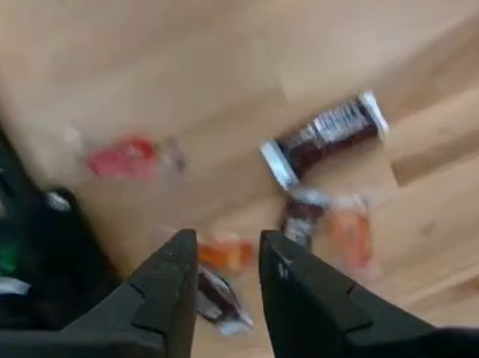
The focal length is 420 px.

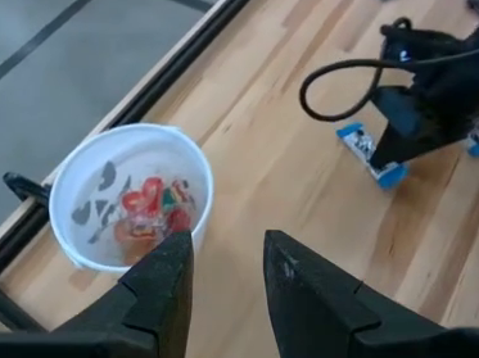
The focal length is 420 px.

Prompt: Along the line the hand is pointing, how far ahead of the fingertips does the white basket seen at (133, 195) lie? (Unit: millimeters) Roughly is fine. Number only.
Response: 313

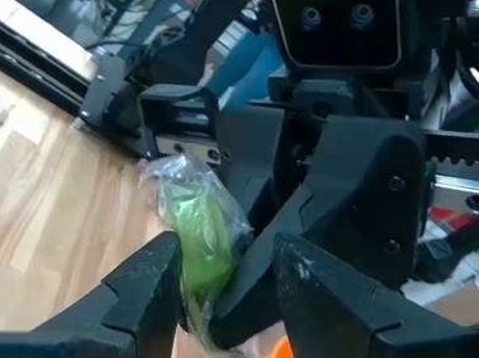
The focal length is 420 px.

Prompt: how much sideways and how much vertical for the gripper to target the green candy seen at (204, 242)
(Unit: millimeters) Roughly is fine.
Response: 7 left / 1 up

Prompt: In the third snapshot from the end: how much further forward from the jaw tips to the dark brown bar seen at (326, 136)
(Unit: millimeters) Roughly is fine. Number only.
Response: 177

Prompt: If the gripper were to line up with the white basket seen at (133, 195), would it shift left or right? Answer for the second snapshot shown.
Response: left

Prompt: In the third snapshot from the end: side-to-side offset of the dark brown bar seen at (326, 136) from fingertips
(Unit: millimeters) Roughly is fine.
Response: 78 right

